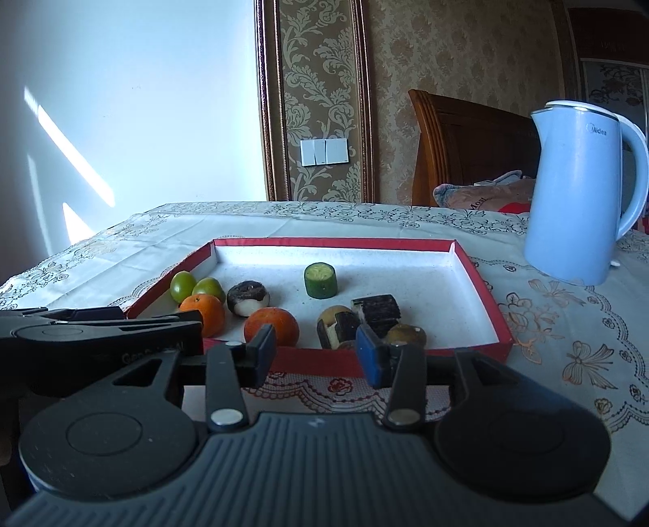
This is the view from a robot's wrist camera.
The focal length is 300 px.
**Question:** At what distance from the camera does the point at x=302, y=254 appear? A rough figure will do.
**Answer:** About 37 centimetres from the camera.

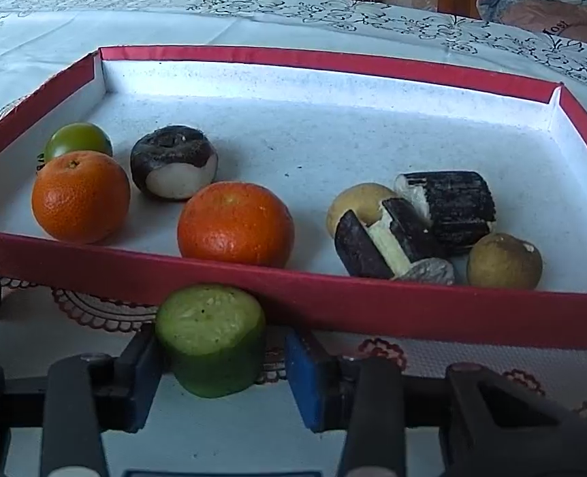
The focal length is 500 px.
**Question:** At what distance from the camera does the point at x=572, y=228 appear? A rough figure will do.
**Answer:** About 23 centimetres from the camera.

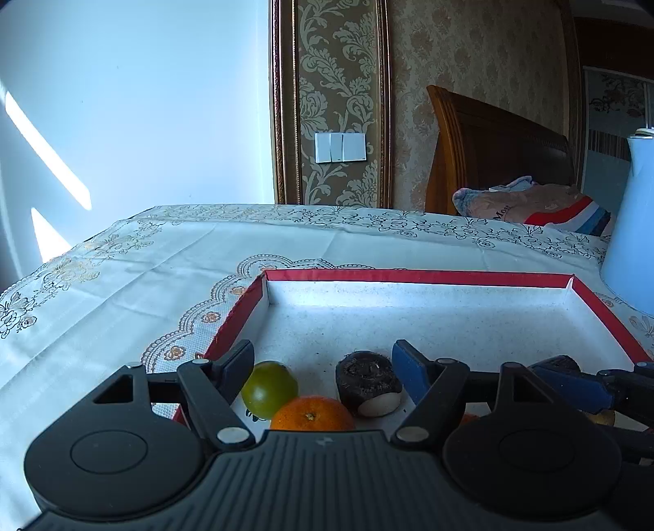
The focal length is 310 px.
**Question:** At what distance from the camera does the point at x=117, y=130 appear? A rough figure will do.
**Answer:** About 62 centimetres from the camera.

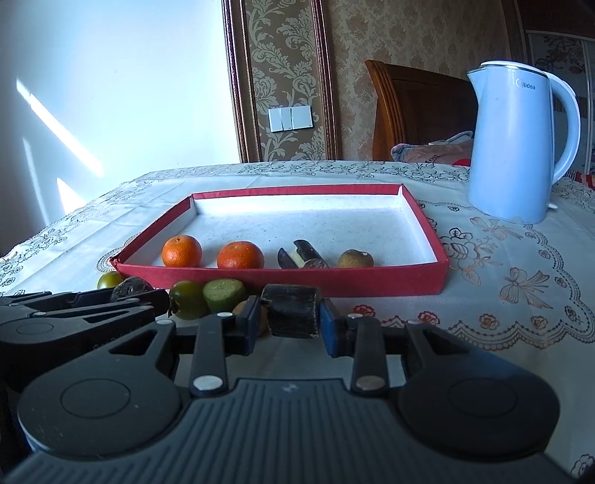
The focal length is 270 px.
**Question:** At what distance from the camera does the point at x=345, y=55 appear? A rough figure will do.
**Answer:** About 103 centimetres from the camera.

